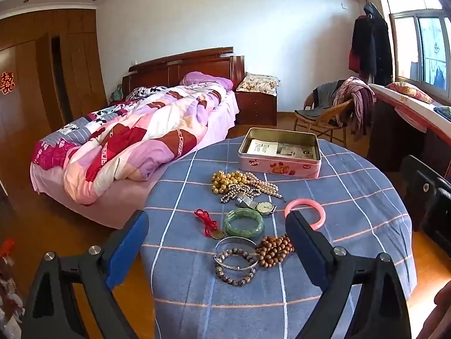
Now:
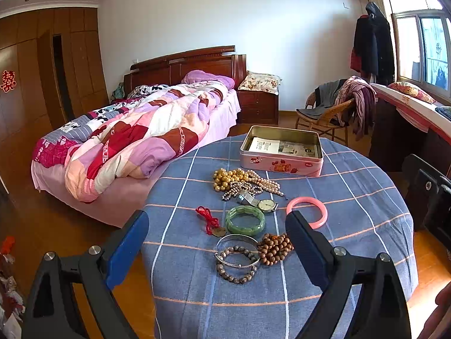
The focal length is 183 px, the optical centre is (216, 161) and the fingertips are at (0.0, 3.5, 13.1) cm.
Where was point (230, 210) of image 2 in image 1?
[228, 212]
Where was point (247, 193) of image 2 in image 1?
[245, 196]
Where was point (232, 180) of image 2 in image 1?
[230, 183]
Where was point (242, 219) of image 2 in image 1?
[241, 221]
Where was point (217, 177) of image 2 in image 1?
[216, 180]
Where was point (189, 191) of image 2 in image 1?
[187, 193]
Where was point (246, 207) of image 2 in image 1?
[244, 209]
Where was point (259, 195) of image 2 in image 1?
[257, 197]
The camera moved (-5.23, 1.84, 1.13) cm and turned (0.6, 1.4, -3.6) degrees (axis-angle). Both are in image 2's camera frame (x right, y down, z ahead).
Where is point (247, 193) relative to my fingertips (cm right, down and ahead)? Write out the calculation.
Same point in image 1: (245, 196)
Lens distortion: small
With the camera's turn undone = (245, 196) rotated by (-0.6, -1.4, 3.6) degrees = (238, 199)
Parallax in x = 238 − 247 = -9 px, too small to triangulate
Estimated depth ≈ 33.5 cm
Right of the camera ≈ 5.8 cm
Down from the camera ≈ 6.0 cm
Offset = (right, down, depth) − fingertips = (5.8, 6.0, 33.5) − (0.0, 3.5, 13.1) = (5.8, 2.5, 20.4) cm
Between the fingers? no
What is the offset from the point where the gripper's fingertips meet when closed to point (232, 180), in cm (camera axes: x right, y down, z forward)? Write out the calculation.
Same point in image 1: (230, 183)
Lens distortion: small
With the camera's turn undone = (230, 183) rotated by (-0.6, -1.4, 3.6) degrees = (224, 186)
Parallax in x = 224 − 232 = -8 px, too small to triangulate
Estimated depth ≈ 37.9 cm
Right of the camera = (x − centre x) × depth ÷ focal length = (232 − 216) × 37.9 ÷ 183 = 3.3 cm
Down from the camera = (y − centre y) × depth ÷ focal length = (180 − 161) × 37.9 ÷ 183 = 3.9 cm
Offset = (right, down, depth) − fingertips = (3.3, 3.9, 37.9) − (0.0, 3.5, 13.1) = (3.3, 0.4, 24.8) cm
Between the fingers? no
